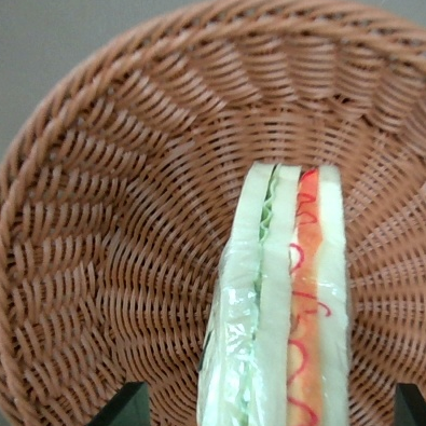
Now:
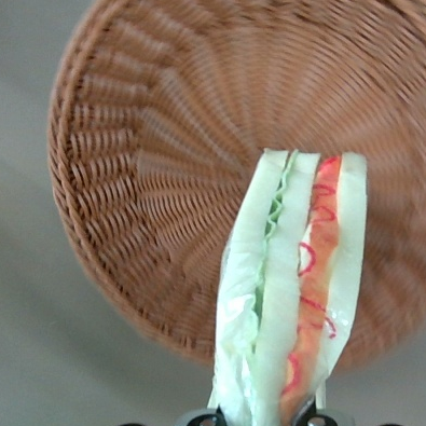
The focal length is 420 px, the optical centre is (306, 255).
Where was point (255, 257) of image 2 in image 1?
moved
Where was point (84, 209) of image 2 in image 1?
[18, 309]
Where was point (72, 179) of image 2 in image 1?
[11, 266]
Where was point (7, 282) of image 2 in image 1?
out of view
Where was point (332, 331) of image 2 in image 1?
moved
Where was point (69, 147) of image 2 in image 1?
[18, 221]
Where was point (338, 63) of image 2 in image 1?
[398, 179]
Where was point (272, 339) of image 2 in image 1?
moved
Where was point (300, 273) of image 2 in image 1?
moved
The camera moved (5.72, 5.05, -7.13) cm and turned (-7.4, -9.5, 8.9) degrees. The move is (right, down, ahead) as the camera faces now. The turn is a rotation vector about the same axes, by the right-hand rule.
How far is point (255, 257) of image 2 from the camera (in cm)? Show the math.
Match in image 1: it moved, so can't triangulate
Depth ≈ 14.3 cm
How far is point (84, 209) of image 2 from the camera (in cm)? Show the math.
Match in image 1: (18, 309)
Lens distortion: small
Corrected for the turn = (18, 309) rotated by (7.4, 9.5, -8.9) degrees = (120, 287)
Shift in y = 287 - 209 = 78 px
Pixels from centre = 287 - 255 = 32 px
Depth = (focal length × move down - pixels from centre × move ahead) / shift = (420 × 5.05 - 32 × (-7.13)) / 78 = (2121 - (-228.16)) / 78 = 2349.16 / 78 = 30.1 cm
